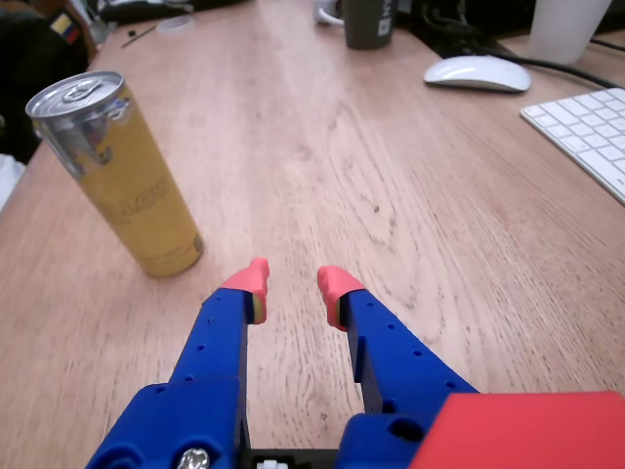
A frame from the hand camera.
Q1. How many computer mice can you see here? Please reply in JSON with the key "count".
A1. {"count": 1}

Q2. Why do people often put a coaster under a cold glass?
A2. It catches the water that condenses on the glass, so the table doesn't get wet or marked.

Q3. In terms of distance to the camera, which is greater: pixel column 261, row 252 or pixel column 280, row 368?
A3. pixel column 261, row 252

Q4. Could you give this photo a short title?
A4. Robot gripper over a desk

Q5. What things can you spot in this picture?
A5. There's a yellow can, a white mouse, part of a white keyboard, a dark cup, a pale cup, some dark cables and a blue gripper with pink tips on a wooden surface.

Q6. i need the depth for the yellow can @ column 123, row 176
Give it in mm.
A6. around 203 mm

